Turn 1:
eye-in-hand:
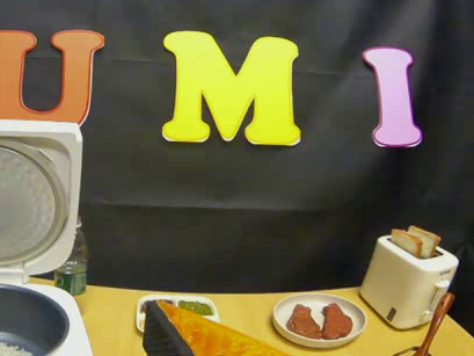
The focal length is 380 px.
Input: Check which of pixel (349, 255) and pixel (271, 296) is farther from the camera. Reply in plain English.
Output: From the camera's viewpoint, the farther of pixel (349, 255) and pixel (271, 296) is pixel (349, 255).
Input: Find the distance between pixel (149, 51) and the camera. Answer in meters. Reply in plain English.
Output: From where the picture was taken, pixel (149, 51) is about 0.795 m away.
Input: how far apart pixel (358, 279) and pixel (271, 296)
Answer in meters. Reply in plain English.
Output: Pixel (271, 296) lies at a distance from pixel (358, 279) of about 0.341 m.
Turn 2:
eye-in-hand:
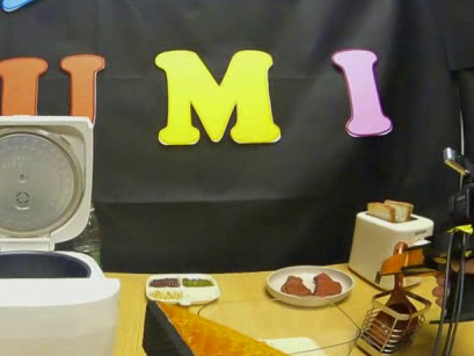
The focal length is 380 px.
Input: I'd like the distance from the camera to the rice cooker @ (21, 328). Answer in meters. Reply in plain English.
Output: From the viewpoint of this photo, the rice cooker @ (21, 328) is 0.288 m away.
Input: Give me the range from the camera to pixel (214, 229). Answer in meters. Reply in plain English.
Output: Pixel (214, 229) lies at roughly 1.017 m from the camera.
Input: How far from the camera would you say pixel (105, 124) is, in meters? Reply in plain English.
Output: From where the picture was taken, pixel (105, 124) is about 0.933 m away.
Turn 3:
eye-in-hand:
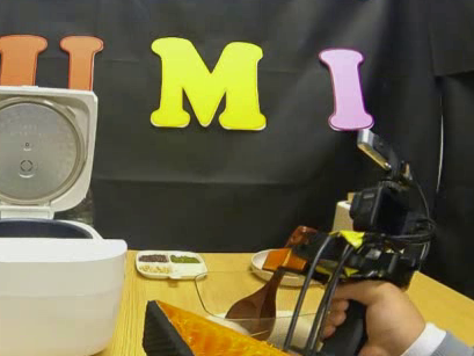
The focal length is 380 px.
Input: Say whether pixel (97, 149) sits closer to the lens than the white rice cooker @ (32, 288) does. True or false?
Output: false
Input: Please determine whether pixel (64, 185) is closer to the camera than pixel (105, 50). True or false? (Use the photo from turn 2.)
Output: true
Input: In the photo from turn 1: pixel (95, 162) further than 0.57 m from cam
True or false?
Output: true
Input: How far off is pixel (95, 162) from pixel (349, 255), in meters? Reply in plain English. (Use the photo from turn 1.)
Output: The estimated distance from pixel (95, 162) to pixel (349, 255) is 0.737 m.
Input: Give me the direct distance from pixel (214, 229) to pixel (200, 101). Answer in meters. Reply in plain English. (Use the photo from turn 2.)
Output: The distance from pixel (214, 229) to pixel (200, 101) is 0.393 m.
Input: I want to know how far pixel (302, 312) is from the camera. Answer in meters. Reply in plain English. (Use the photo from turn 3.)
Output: In camera coordinates, pixel (302, 312) has a depth of 0.607 m.
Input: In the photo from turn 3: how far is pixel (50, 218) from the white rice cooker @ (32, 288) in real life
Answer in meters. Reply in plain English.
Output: The distance of the white rice cooker @ (32, 288) from pixel (50, 218) is about 0.272 m.
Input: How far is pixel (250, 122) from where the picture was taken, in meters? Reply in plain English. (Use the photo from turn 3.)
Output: Relative to the camera, pixel (250, 122) sits at a depth of 1.080 m.
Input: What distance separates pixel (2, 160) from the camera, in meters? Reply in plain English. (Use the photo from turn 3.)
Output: Pixel (2, 160) is at a depth of 0.502 m.
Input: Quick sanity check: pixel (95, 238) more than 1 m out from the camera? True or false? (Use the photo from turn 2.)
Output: false
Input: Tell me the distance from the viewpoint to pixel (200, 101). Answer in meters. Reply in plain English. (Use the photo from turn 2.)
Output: From where the picture was taken, pixel (200, 101) is about 0.994 m away.
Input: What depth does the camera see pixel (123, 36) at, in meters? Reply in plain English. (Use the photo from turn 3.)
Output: Pixel (123, 36) lies at roughly 0.951 m from the camera.
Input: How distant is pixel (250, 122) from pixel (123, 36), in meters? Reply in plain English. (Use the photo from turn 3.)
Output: Measured in 3D, the distance from pixel (123, 36) to pixel (250, 122) is 0.462 m.
